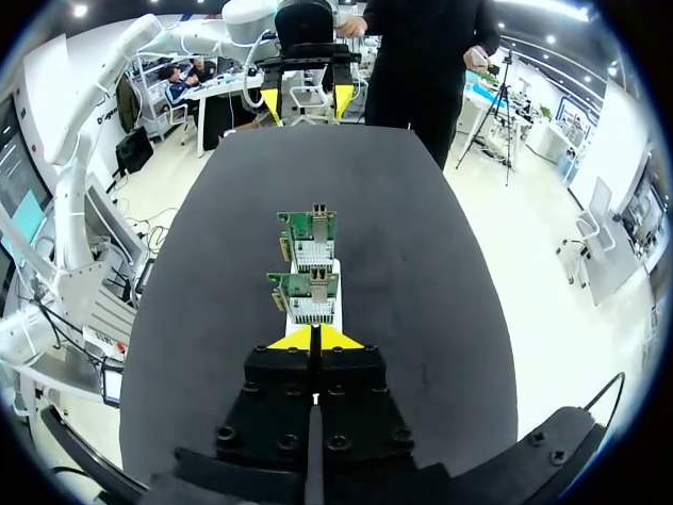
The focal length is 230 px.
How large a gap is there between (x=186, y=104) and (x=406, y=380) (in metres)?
3.039

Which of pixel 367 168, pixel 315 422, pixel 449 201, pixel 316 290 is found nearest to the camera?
pixel 316 290

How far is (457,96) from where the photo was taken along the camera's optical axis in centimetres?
65.7

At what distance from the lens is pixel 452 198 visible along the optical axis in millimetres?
474

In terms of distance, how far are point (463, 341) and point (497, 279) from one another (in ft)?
4.320

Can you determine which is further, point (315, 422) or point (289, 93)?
point (289, 93)

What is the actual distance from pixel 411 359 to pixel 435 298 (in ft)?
0.351

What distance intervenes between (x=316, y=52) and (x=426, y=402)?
485 millimetres

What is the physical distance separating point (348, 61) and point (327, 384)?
0.306 metres

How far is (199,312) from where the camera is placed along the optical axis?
31.1 cm

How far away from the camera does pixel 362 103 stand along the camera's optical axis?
6.988ft

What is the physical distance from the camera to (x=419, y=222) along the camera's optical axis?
429mm

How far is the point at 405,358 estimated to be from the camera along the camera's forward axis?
284 millimetres

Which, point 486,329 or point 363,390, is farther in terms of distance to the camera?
point 486,329

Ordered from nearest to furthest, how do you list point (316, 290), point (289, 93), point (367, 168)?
point (316, 290) < point (367, 168) < point (289, 93)

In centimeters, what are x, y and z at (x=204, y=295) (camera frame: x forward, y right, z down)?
(33.0, -22.0, 7.5)

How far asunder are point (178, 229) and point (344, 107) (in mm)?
430

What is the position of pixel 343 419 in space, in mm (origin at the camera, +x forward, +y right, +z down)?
(62, 3, 58)

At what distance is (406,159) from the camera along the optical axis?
55.9 cm

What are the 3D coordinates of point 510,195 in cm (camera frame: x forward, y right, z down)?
(179.6, 184.9, -57.7)

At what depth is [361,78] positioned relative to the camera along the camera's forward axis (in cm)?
201.1

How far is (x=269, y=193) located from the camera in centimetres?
47.3

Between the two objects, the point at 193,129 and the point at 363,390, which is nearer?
the point at 363,390
